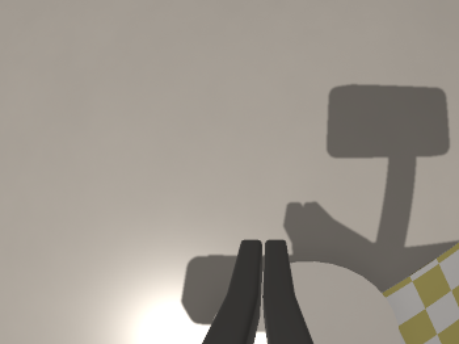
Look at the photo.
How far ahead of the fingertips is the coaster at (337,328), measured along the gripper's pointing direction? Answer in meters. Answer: 0.013 meters
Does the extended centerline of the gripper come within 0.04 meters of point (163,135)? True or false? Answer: False
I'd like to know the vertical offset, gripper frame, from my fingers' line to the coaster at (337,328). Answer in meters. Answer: 0.061 meters down
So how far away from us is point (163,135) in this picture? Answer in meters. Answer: 0.181 meters
